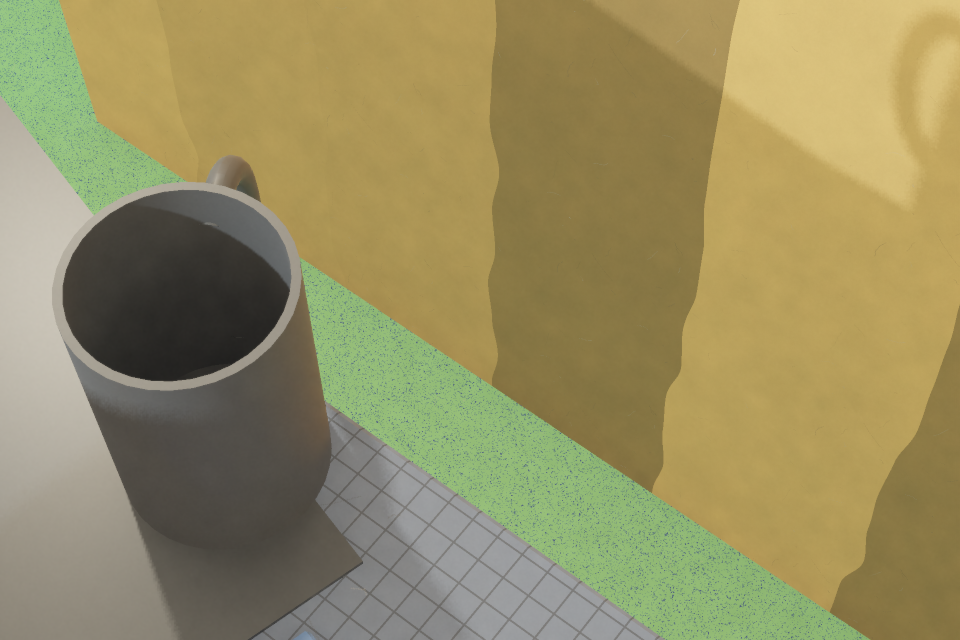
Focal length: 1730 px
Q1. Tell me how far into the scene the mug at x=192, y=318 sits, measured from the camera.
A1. approx. 23.3 in

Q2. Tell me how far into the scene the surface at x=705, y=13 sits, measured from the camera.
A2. approx. 35.3 in

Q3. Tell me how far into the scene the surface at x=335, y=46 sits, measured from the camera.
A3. approx. 46.2 in

